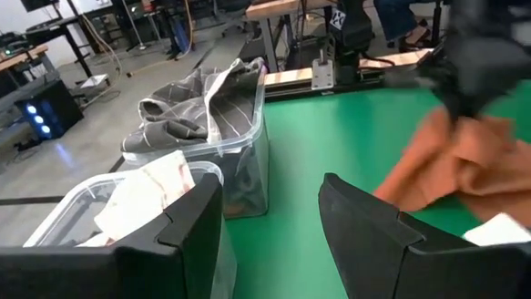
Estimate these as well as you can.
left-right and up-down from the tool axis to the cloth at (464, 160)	26.3 centimeters right, then 9.4 centimeters down.
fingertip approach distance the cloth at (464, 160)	23.3 centimeters.
